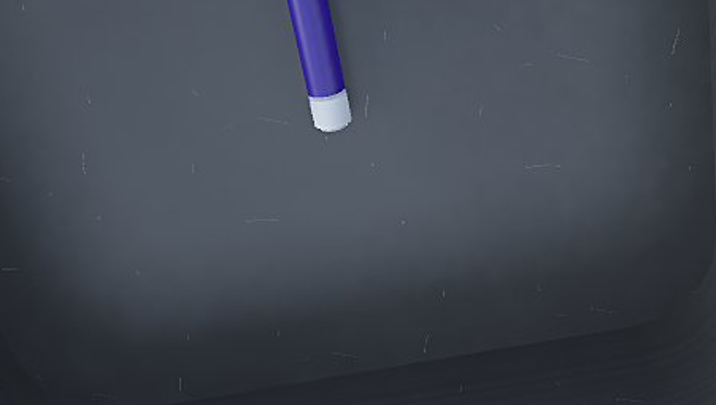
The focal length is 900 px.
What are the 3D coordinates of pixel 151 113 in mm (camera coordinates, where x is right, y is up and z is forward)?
(-51, 22, 228)

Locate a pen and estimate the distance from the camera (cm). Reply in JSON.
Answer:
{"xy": [307, 2], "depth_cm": 20.4}

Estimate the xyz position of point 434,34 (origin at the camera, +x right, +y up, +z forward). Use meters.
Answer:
(0.018, 0.040, 0.216)

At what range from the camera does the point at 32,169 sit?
23.7cm

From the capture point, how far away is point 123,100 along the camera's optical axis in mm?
227

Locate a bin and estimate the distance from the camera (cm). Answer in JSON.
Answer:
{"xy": [248, 280], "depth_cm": 25.0}

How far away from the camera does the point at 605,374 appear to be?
23.8 centimetres

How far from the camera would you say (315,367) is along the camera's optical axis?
26.4 centimetres

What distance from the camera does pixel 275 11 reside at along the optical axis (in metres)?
0.215

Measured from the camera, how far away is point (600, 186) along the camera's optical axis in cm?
23.3

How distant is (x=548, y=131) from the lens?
0.226m

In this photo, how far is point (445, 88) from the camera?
22.2cm
